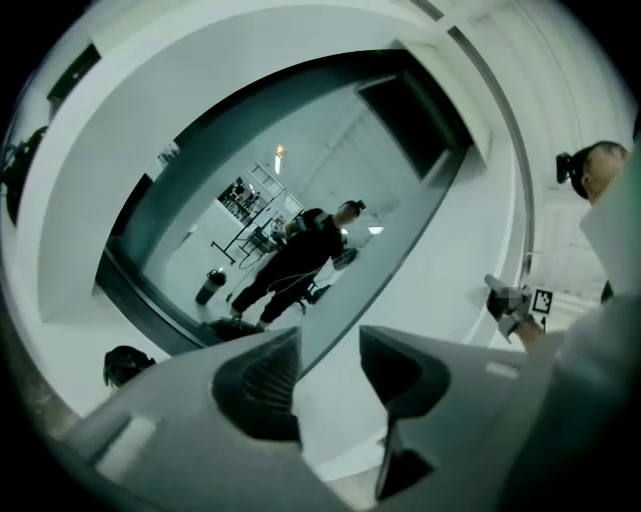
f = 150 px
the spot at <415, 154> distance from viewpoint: 148.0 centimetres
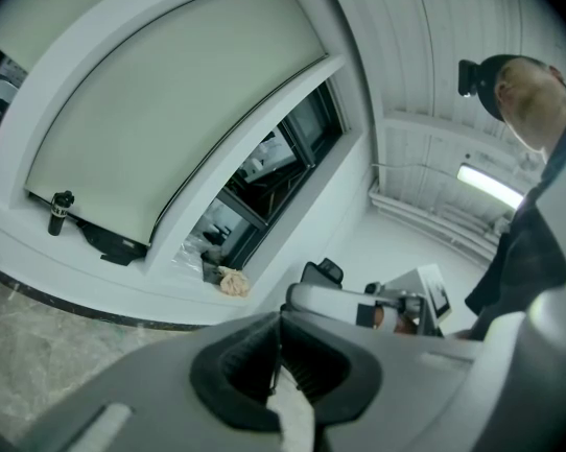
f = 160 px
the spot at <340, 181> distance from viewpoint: 149.0 centimetres
